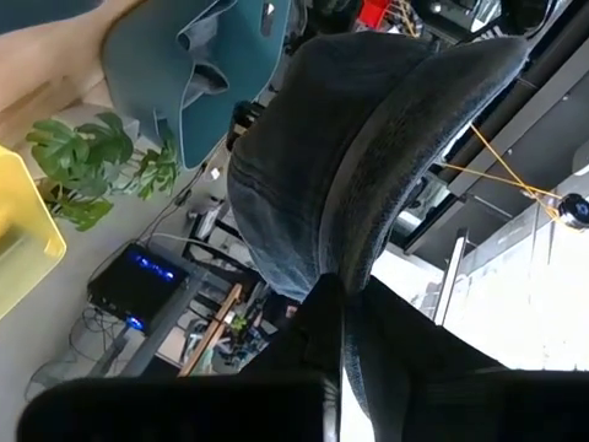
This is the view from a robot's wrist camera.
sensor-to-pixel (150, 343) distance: 283 centimeters.
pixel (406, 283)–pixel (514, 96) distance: 311 centimeters.
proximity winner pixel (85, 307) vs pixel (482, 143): Pixel (85, 307).
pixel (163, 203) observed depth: 324 centimeters.
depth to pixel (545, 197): 376 centimeters.
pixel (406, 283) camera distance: 580 centimeters.
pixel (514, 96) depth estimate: 348 centimeters.
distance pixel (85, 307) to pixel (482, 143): 382 centimeters.
